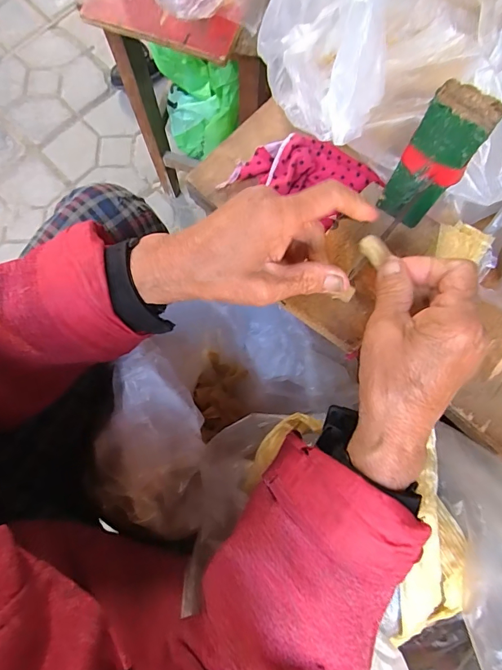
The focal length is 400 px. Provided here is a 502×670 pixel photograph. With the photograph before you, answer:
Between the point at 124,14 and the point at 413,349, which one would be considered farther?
the point at 124,14

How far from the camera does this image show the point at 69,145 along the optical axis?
0.885 meters

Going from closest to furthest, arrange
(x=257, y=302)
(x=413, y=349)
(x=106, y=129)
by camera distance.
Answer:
(x=413, y=349) < (x=257, y=302) < (x=106, y=129)

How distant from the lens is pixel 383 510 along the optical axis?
0.745 feet

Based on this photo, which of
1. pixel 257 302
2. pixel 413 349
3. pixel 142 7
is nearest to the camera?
pixel 413 349

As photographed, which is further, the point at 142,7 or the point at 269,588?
the point at 142,7

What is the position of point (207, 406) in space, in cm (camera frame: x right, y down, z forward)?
(-6.2, 10.1, 57.6)

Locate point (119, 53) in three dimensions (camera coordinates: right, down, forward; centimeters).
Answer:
(-17.3, -36.9, 51.6)

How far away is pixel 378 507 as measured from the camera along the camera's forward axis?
0.747 ft

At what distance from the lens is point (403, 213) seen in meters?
0.326

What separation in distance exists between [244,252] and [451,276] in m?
0.125

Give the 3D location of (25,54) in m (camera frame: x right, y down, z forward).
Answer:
(-0.525, -0.653, 0.918)

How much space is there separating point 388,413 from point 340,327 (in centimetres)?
10.2

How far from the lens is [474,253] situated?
329mm

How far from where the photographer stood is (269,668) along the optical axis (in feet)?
0.769

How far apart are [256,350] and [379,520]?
289 millimetres

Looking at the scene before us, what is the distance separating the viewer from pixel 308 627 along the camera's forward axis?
23.2 centimetres

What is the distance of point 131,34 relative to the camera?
0.432 meters

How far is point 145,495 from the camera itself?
36.2cm

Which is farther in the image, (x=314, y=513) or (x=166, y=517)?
(x=166, y=517)

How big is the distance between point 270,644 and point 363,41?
36.1 cm

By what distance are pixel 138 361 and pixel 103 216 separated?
129 mm

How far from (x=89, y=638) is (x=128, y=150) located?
2.972ft
